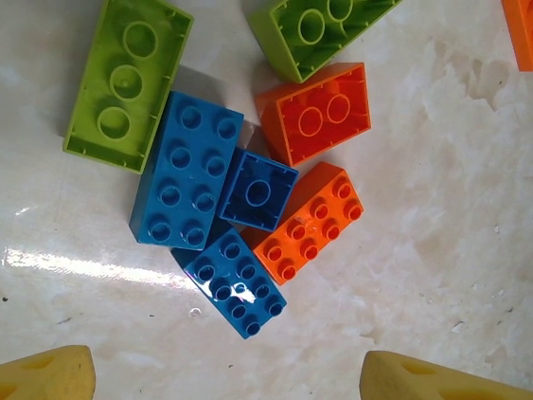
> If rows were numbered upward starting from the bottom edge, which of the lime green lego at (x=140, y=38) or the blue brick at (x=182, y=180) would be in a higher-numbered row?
The lime green lego.
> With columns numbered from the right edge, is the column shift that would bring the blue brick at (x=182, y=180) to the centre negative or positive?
Negative.
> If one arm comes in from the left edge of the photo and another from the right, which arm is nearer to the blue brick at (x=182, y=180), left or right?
Left.
